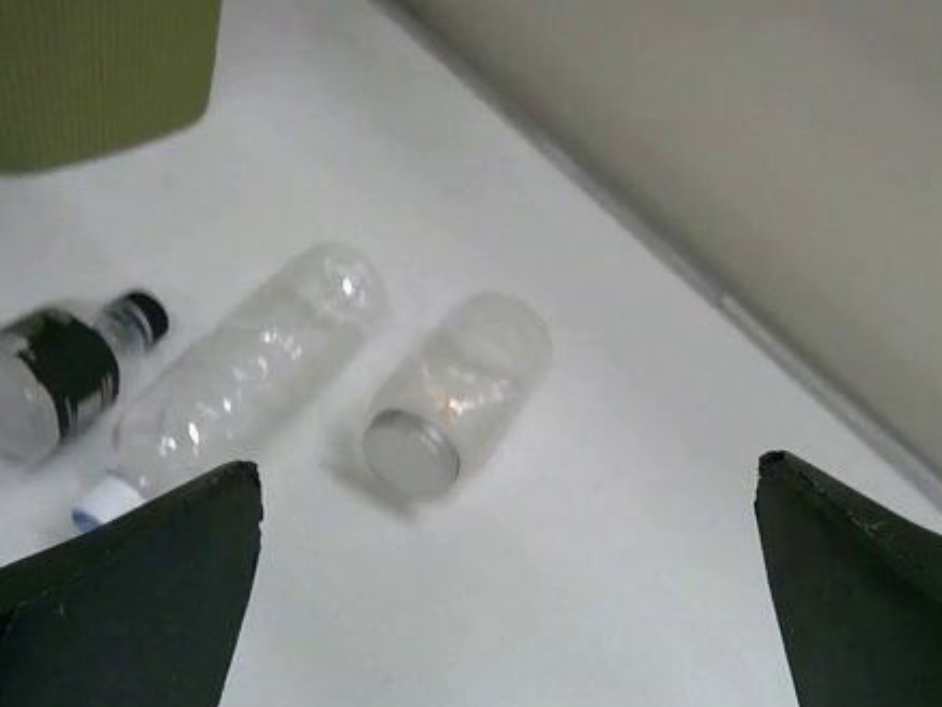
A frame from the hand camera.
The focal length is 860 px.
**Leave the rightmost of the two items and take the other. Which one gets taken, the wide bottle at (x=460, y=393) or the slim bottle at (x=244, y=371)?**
the slim bottle

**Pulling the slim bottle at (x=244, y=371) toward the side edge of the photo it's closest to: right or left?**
left

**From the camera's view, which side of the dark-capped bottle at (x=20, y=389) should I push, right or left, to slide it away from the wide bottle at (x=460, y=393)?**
right

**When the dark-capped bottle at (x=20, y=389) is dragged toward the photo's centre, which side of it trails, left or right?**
left

